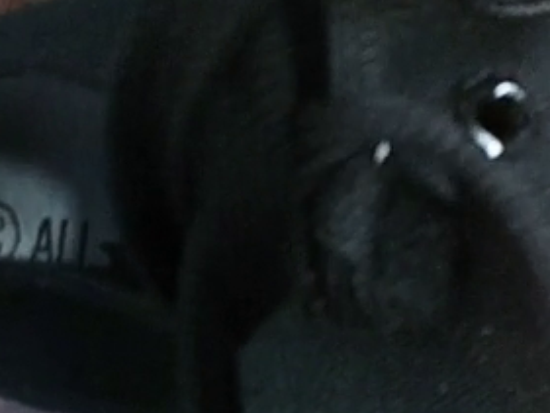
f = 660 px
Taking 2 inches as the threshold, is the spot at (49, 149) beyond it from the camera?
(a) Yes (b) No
a
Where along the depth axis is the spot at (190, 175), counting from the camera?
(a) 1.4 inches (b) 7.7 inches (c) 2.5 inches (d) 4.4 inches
c
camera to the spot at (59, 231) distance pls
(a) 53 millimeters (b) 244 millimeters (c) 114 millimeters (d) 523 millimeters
c
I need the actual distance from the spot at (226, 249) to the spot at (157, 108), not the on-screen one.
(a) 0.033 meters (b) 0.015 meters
b
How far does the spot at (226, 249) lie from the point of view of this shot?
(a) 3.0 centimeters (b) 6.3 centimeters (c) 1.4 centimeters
b
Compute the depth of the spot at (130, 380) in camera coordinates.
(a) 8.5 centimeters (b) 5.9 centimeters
a
